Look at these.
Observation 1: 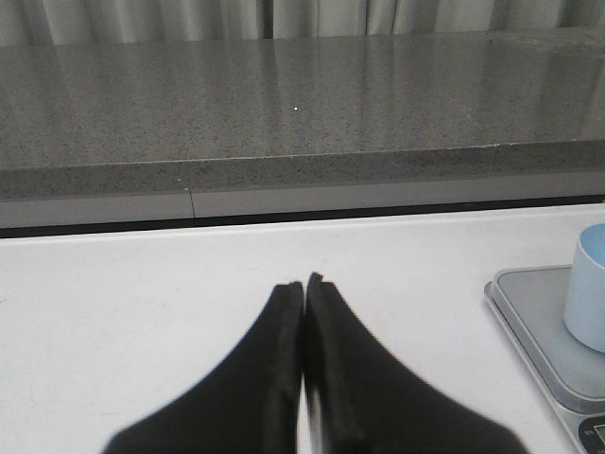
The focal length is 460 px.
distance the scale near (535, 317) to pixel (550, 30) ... 94.7 centimeters
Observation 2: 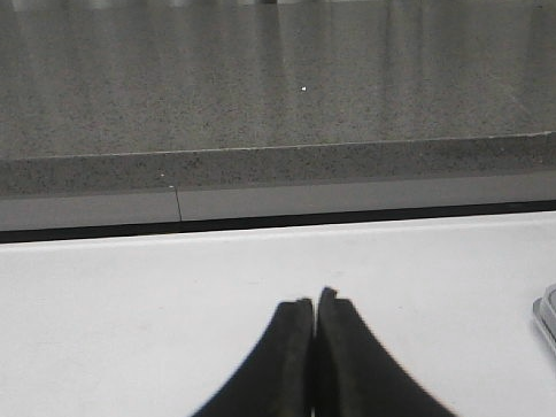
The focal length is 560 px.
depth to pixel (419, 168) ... 56.5 centimeters
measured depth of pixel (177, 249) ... 57.8 centimeters
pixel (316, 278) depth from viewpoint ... 52.7 centimeters
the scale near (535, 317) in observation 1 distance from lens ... 40.2 centimeters
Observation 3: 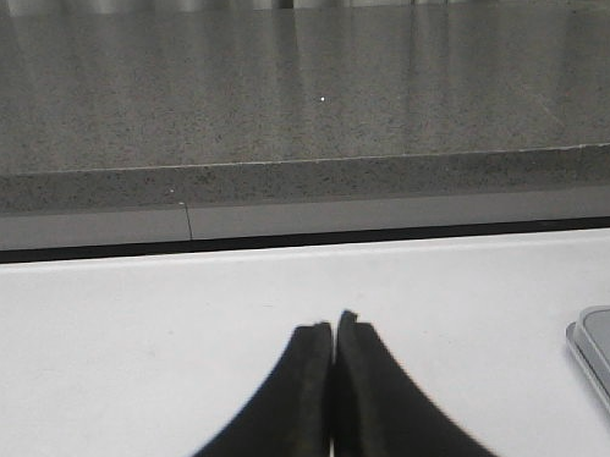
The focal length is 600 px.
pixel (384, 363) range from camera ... 10.0 centimeters
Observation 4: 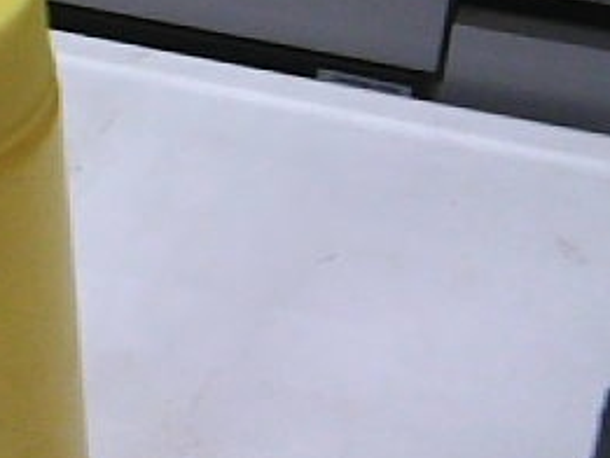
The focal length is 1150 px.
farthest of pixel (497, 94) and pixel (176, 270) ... pixel (497, 94)
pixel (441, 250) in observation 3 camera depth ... 58.6 centimeters
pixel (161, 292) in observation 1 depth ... 49.3 centimeters
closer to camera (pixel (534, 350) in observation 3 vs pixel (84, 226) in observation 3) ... pixel (534, 350) in observation 3
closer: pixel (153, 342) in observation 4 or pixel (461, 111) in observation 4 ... pixel (153, 342) in observation 4
